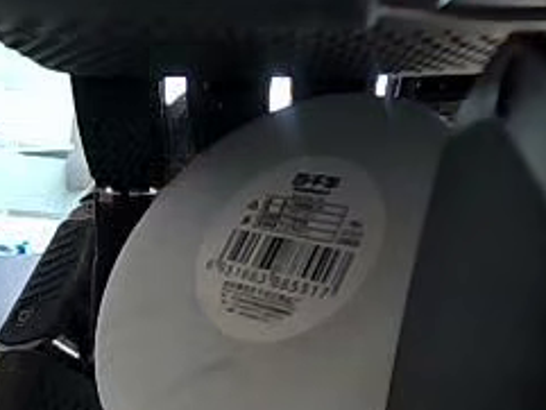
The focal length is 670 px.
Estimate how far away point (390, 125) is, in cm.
8.9
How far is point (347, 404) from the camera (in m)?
0.074
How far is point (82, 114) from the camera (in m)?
0.116
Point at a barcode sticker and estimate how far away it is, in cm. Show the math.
Position in the image: (291, 248)
Edges: (217, 322), (366, 173)
Apparent size = √((366 − 217)² + (322 − 173)²) = 211 px
Physical size ≈ 2.7 cm
Depth = focal length × physical size / apparent size = 670 × 2.7 / 211 = 8.6 cm
